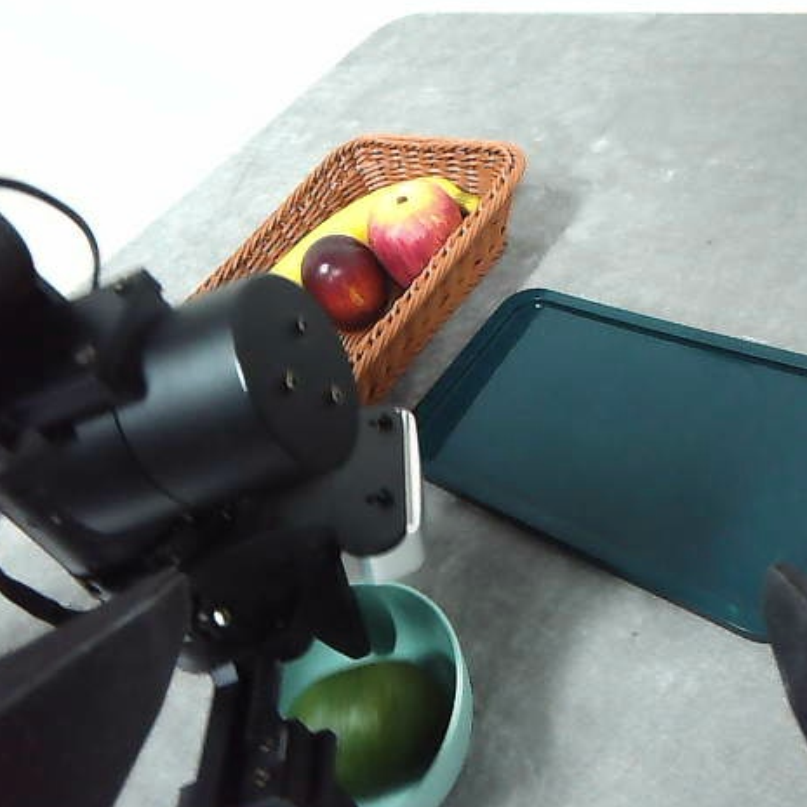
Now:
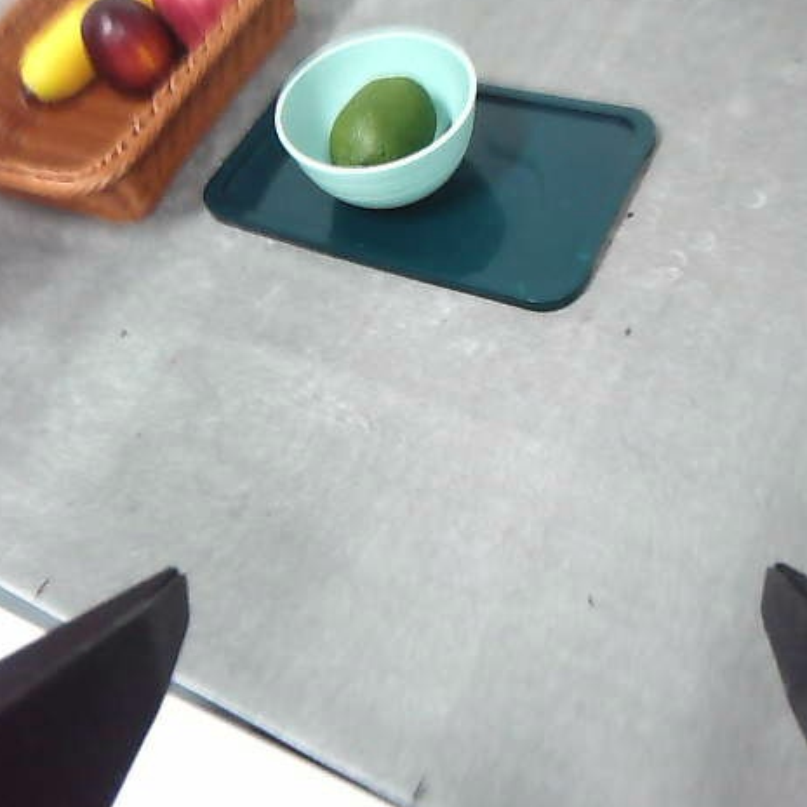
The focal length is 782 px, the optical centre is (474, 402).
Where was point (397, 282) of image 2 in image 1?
[584, 571]
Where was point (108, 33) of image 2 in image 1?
[323, 277]
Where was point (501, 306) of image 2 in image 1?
[706, 625]
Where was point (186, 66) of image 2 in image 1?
[389, 316]
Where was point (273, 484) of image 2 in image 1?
out of view
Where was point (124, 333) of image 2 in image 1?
hidden
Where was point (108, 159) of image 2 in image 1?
hidden
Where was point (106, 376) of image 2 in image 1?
hidden
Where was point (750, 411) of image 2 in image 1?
out of view
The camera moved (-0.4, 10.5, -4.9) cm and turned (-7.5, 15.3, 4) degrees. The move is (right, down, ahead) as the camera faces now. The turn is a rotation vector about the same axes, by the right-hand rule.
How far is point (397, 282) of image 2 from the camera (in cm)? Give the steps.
Same point in image 1: (584, 571)
Lens distortion: small
Without the rotation = (584, 571) rotated by (7.5, -15.3, -4) degrees = (381, 465)
Parallax in y = 465 − 282 = 183 px
Pixels from centre = 465 − 402 = 63 px
Depth = (focal length × move down − pixels from centre × move ahead) ÷ parallax = (782 × 10.5 − 63 × (-4.9)) ÷ 183 = (8211 − (-308.7)) ÷ 183 = 8519.7 ÷ 183 = 46.6 cm
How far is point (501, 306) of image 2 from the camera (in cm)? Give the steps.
Same point in image 1: (706, 625)
Lens distortion: small
Without the rotation = (706, 625) rotated by (7.5, -15.3, -4) degrees = (498, 502)
Parallax in y = 502 − 306 = 196 px
Pixels from centre = 502 − 402 = 100 px
Depth = (focal length × move down − pixels from centre × move ahead) ÷ parallax = (782 × 10.5 − 100 × (-4.9)) ÷ 196 = (8211 − (-490)) ÷ 196 = 8701 ÷ 196 = 44.4 cm
